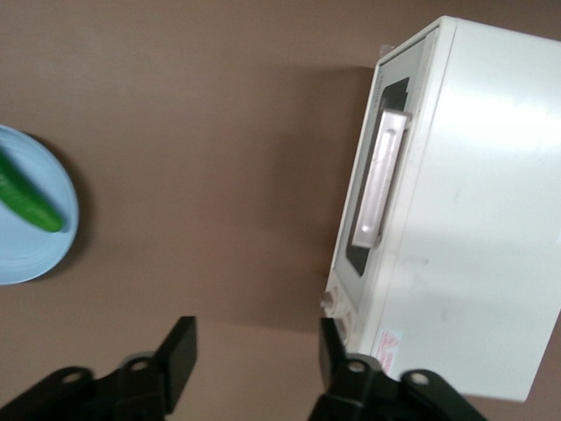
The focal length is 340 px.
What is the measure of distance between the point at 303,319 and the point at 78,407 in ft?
1.601

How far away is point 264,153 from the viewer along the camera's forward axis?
497mm

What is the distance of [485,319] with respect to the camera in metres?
0.341

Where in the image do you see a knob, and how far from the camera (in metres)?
(329,303), 0.450 metres

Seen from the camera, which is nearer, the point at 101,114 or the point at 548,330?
the point at 548,330

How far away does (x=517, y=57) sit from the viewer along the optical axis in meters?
0.289

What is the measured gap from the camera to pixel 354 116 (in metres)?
0.494

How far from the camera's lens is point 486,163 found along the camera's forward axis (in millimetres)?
306

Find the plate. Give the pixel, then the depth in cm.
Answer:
(30, 253), 49.3 cm

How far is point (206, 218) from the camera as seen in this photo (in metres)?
0.511

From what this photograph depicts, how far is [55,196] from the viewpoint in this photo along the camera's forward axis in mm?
478

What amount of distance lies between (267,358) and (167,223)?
0.280 meters

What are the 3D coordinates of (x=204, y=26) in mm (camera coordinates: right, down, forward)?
(-108, -250, 455)

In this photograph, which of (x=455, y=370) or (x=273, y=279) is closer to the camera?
(x=455, y=370)

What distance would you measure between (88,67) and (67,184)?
0.533 ft

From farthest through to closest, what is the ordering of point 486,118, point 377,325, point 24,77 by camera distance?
point 24,77, point 377,325, point 486,118

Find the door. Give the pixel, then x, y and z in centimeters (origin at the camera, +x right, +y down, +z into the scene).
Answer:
(355,253), at (8.5, 5.1, 40.4)

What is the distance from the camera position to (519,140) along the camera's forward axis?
0.303m

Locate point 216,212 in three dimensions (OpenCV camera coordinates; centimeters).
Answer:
(-10.3, 0.2, 51.0)

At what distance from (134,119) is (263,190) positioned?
208mm
